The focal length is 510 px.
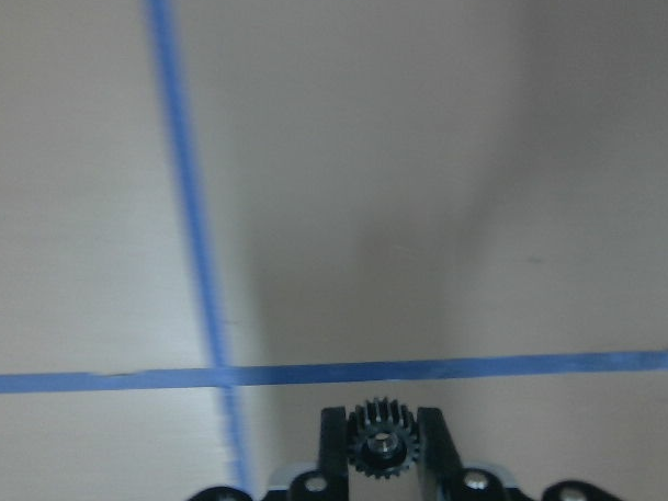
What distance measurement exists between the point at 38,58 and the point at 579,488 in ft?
0.940

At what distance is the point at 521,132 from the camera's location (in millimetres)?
244

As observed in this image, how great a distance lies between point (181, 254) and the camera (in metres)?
0.275

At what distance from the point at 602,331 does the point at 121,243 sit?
0.859 feet

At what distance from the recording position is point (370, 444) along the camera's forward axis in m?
0.159

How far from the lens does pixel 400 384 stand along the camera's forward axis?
28.5 cm

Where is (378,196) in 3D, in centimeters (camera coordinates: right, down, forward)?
(2.3, -2.7, 25.8)

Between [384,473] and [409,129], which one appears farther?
[409,129]

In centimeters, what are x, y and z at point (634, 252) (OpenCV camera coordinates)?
(15.2, 0.1, 25.5)

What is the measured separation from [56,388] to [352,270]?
192mm

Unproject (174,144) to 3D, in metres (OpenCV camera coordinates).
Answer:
(-0.080, -0.054, 0.260)

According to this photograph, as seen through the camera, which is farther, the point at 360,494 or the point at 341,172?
the point at 360,494

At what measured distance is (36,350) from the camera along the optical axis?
298 millimetres

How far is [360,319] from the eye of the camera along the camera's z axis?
27.7 cm

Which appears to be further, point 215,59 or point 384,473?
point 215,59

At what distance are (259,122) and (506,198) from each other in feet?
0.422

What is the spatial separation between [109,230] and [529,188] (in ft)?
0.720

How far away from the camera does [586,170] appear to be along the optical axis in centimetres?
24.6

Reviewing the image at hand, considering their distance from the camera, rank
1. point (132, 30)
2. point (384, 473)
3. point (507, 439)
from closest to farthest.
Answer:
1. point (384, 473)
2. point (132, 30)
3. point (507, 439)

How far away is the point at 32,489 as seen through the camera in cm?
32.6

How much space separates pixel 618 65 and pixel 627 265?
0.098 m

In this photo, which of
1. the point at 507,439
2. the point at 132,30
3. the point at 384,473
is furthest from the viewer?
the point at 507,439

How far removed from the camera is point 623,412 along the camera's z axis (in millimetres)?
278
